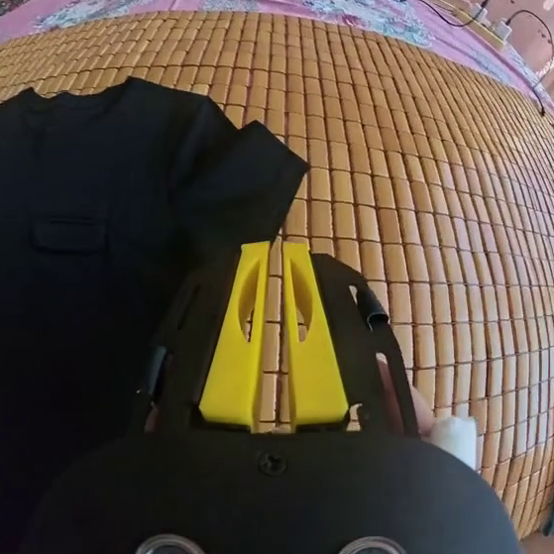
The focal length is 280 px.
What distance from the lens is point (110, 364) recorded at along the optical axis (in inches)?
8.15

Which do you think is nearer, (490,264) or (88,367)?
(88,367)

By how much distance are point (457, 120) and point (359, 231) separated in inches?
11.65

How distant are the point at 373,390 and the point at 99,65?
50.6 cm

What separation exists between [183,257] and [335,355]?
7.61 inches

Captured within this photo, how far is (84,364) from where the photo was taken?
0.20 metres

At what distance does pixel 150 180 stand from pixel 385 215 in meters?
0.25

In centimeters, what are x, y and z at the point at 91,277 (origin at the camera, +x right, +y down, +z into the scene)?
(-16.9, 0.5, 22.2)

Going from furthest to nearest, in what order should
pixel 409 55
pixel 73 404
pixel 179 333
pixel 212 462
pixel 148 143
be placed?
pixel 409 55, pixel 148 143, pixel 73 404, pixel 179 333, pixel 212 462

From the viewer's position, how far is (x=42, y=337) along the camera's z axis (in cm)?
20.0

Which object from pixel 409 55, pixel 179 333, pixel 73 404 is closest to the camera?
pixel 179 333

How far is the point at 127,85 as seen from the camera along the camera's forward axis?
0.900 ft

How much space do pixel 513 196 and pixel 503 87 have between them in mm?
382

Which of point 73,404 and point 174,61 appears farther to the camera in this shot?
point 174,61

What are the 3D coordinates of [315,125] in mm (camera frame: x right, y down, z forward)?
(47, -181, 300)

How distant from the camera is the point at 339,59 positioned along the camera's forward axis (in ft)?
1.13

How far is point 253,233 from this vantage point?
249mm

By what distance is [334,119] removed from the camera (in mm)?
306

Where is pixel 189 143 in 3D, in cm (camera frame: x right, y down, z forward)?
(-9.1, -13.7, 25.8)

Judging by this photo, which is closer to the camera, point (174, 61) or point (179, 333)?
point (179, 333)

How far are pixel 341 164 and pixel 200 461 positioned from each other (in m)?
0.30

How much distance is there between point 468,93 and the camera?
0.38 metres

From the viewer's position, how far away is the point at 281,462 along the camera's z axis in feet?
0.16
